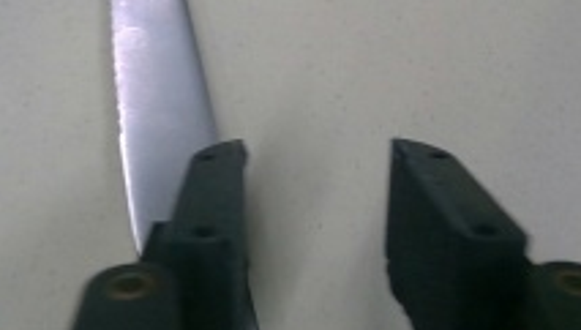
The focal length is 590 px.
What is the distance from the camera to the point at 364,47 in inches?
5.75

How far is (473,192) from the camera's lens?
84 mm

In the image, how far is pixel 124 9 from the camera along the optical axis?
0.133 metres

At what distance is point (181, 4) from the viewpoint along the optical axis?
136mm

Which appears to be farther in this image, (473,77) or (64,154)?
(473,77)

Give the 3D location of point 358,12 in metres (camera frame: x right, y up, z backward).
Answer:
(0.017, 0.038, -0.147)

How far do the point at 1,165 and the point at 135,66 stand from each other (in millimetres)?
35

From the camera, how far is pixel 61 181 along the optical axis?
0.410 ft

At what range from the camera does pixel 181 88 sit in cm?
13.1

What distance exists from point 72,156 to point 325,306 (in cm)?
6.4

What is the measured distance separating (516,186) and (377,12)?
0.182ft

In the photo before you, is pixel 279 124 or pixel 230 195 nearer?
pixel 230 195

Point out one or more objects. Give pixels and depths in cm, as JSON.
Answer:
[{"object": "blade", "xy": [154, 66], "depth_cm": 13.1}]

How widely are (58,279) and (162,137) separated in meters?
0.036

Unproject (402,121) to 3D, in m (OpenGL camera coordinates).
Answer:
(0.027, 0.011, -0.145)

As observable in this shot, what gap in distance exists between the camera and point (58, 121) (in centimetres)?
12.7

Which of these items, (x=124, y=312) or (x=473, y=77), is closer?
(x=124, y=312)

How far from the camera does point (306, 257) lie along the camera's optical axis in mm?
133
